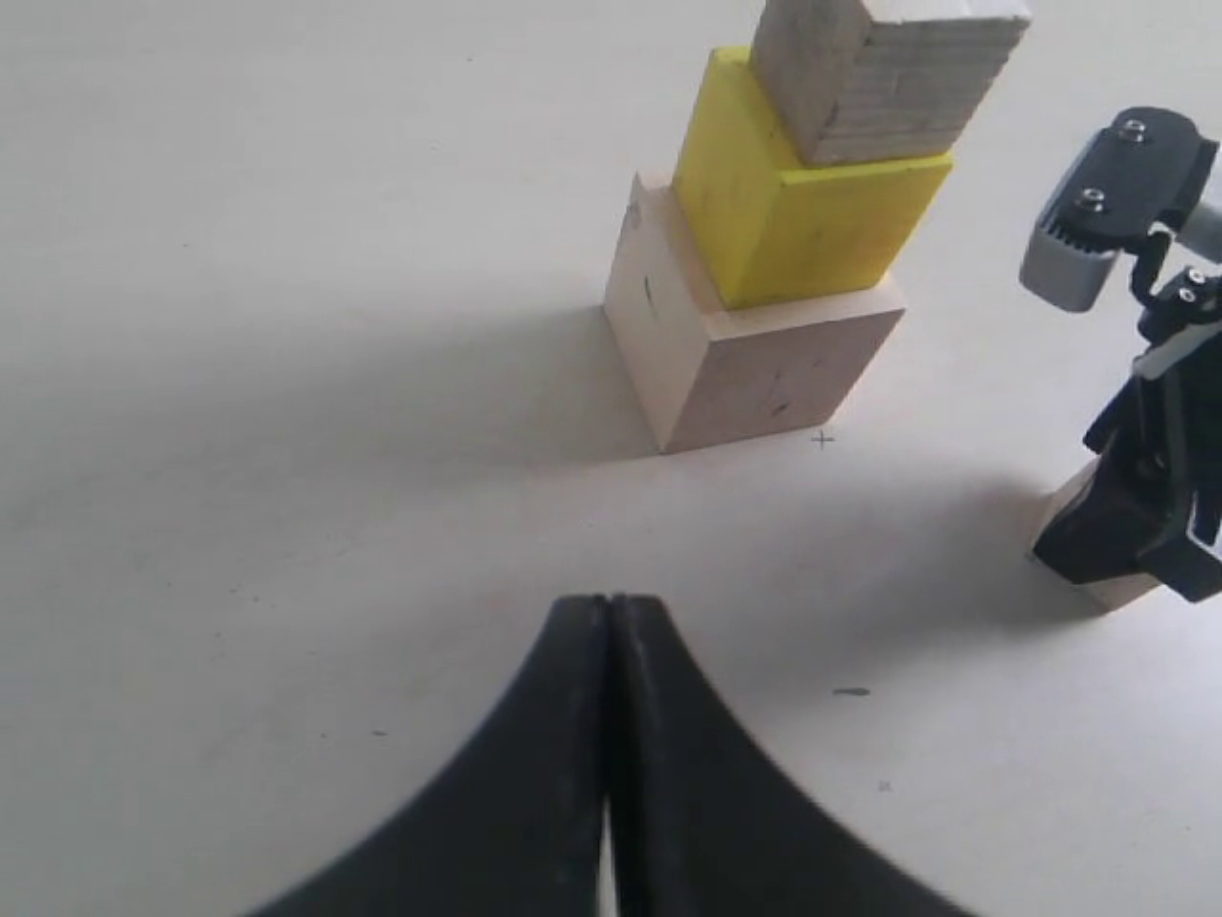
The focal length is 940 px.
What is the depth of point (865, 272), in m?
0.329
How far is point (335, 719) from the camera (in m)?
0.301
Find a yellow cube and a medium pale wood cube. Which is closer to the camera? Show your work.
Yellow cube: pixel (787, 230), depth ≈ 29.5 cm
Medium pale wood cube: pixel (718, 373), depth ≈ 33.5 cm
Comparison: 29.5 < 33.5
Closer: yellow cube
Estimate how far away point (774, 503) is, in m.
0.375
